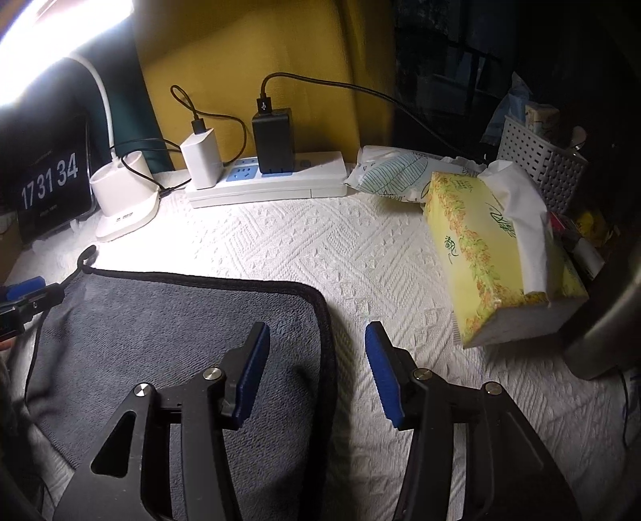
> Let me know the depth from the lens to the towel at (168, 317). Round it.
16 centimeters.
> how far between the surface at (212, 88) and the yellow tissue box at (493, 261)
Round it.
32 centimeters.
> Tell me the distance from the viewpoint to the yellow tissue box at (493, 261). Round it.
10 centimeters.
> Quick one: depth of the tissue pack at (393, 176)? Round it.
20 centimeters.
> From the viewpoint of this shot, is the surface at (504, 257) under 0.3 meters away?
Yep.
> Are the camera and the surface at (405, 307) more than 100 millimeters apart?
Yep.
